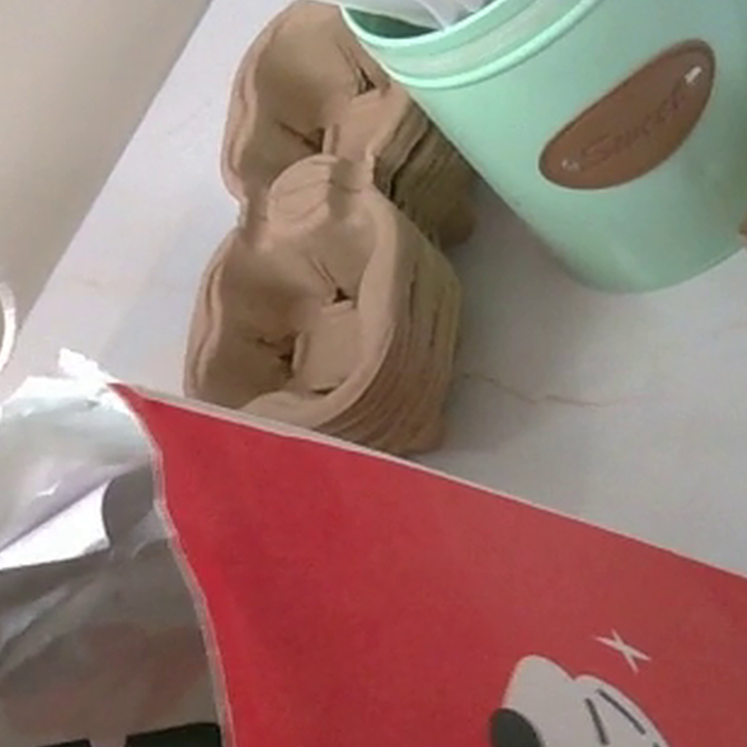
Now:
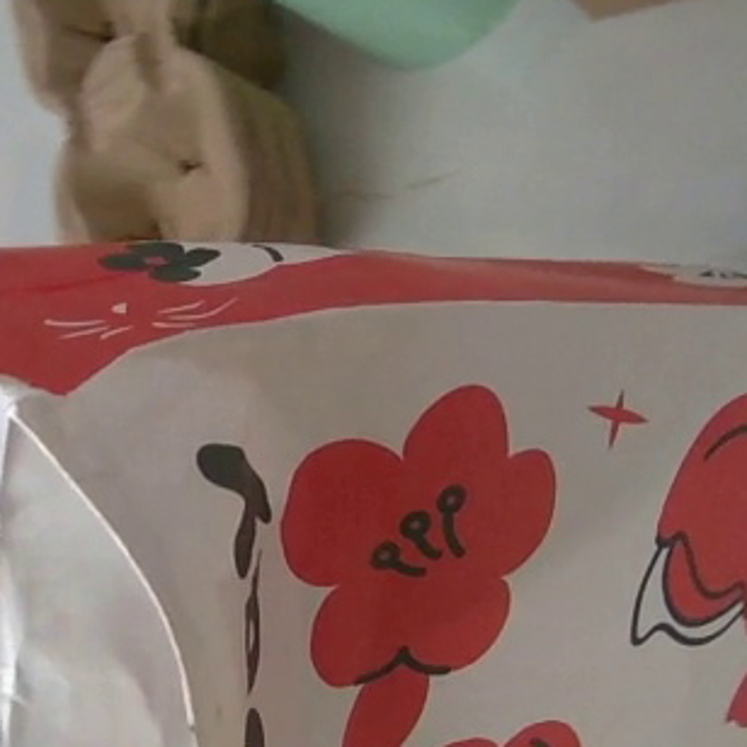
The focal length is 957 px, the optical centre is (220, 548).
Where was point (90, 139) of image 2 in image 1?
[259, 235]
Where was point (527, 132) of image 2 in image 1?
[680, 393]
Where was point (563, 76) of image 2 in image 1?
[735, 355]
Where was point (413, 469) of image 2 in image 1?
moved
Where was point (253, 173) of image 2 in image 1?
[399, 334]
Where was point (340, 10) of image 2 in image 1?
[541, 213]
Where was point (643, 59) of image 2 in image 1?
out of view
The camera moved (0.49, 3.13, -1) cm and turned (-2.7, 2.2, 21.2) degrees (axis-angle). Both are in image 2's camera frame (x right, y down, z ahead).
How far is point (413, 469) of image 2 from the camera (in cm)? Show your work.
In image 1: it moved, so can't triangulate
Estimated depth ≈ 11.0 cm
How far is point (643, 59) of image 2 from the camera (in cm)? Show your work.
In image 1: out of view, so can't triangulate
Estimated depth ≈ 33.9 cm
